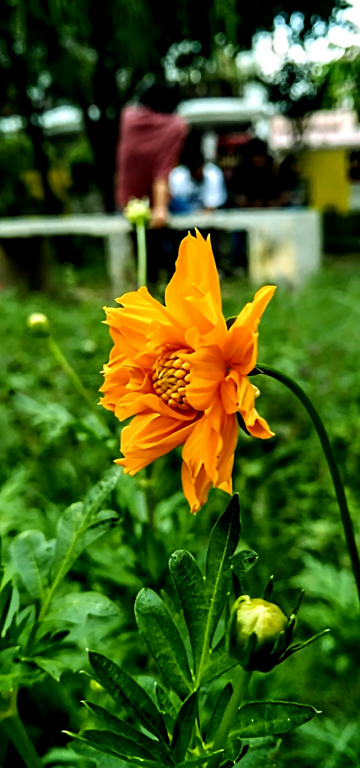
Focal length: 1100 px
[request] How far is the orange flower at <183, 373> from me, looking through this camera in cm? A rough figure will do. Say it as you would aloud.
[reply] twenty-three centimetres
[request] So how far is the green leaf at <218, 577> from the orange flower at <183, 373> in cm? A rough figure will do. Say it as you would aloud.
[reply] four centimetres
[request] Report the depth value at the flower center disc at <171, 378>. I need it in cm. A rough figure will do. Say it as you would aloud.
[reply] twenty-three centimetres
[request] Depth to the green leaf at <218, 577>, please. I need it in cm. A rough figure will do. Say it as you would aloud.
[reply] twenty-three centimetres
